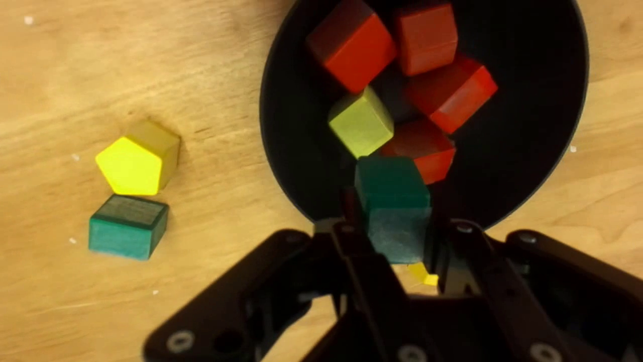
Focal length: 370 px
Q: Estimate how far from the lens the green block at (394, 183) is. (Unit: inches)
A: The camera is 5.9 in from the green block at (394, 183).
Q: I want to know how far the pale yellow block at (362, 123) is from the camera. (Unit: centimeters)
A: Maybe 22.7 cm.
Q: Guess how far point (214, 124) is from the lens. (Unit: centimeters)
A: About 25.6 cm from the camera.
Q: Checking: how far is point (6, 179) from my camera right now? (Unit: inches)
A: 10.5 in or so.
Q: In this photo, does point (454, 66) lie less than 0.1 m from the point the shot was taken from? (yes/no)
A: No.
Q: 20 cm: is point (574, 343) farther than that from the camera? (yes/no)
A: No.
